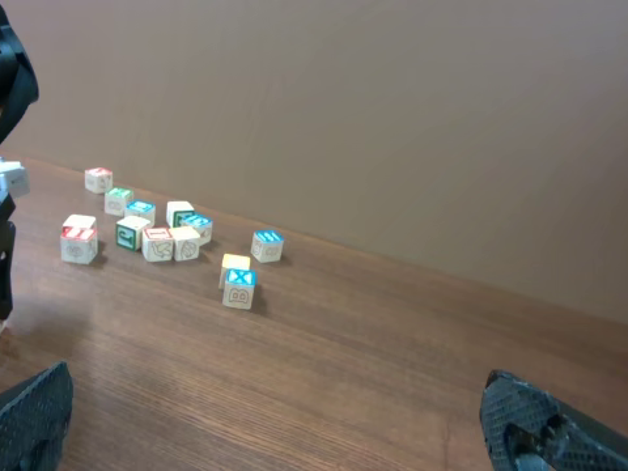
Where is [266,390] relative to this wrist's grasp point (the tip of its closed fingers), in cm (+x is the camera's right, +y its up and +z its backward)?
(-3.1, -9.2, -25.1)

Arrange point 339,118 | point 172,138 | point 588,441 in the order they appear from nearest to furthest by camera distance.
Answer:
point 588,441, point 339,118, point 172,138

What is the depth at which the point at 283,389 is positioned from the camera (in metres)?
0.351

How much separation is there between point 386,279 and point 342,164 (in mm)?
173

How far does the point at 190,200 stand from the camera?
2.222ft

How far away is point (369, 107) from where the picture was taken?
57.5 centimetres

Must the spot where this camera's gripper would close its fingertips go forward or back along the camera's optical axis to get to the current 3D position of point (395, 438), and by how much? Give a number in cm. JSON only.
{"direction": "forward", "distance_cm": 23.8}

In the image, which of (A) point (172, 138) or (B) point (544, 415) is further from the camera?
(A) point (172, 138)

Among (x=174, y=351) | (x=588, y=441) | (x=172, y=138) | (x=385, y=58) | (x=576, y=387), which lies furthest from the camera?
(x=172, y=138)

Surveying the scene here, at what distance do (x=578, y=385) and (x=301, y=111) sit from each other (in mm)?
456

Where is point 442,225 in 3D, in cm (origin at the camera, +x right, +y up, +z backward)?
(18.0, 1.4, -61.3)

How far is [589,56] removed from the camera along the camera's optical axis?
512 millimetres

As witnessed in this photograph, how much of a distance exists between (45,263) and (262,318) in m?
0.243

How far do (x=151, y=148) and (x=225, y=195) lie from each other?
143mm

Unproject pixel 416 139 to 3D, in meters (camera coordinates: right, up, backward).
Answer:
(0.136, 0.128, -0.579)

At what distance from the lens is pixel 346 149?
23.64 inches

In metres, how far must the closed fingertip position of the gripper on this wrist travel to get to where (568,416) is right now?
0.055

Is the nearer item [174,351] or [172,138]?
[174,351]

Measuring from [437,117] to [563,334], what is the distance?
1.021 feet

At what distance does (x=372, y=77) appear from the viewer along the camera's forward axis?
561mm

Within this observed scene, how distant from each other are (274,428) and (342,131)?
406mm

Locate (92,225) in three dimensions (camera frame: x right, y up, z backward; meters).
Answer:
(-0.256, 0.011, -0.468)

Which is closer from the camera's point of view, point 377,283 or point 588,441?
point 588,441

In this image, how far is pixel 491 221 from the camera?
599 millimetres

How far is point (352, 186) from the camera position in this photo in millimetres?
617

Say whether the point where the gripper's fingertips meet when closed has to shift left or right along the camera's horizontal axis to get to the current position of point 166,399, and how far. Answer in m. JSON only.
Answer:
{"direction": "left", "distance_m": 0.103}

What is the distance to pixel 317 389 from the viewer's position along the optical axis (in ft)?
1.184
